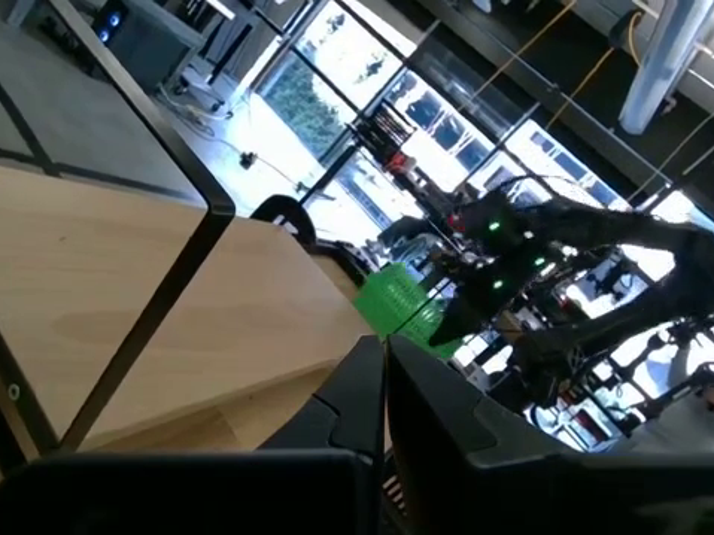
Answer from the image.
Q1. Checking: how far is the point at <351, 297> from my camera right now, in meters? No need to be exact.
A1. approx. 0.75 m

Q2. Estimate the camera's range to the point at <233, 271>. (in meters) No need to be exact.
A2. approx. 0.42 m

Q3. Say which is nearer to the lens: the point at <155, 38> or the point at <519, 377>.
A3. the point at <519, 377>

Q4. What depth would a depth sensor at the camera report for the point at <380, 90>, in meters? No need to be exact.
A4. approx. 3.72 m

